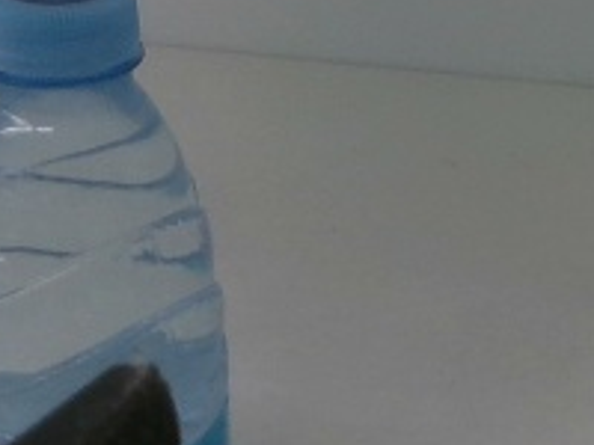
The z-distance from the camera to the spot at (215, 78) is 644 mm.
The estimated depth of the spot at (200, 60) from the camera is 661 mm.
The vector from the spot at (387, 301) to the spot at (4, 318) has a length of 208 mm.
The image puts the spot at (4, 318) at a depth of 290 mm.
